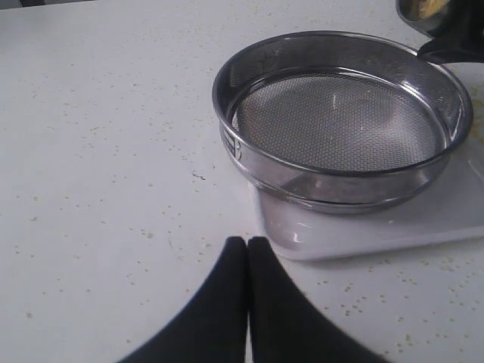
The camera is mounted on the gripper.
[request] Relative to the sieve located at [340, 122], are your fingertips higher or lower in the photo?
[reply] lower
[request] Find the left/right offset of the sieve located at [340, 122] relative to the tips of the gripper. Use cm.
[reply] 9.2 cm to the right
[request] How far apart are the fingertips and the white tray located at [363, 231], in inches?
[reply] 7.2 in
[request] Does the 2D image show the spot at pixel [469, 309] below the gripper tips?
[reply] yes
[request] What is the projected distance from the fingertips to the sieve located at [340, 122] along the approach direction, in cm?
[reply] 24.1 cm
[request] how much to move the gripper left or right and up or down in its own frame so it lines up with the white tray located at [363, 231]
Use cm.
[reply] 8.9 cm to the right, then 7.2 cm down
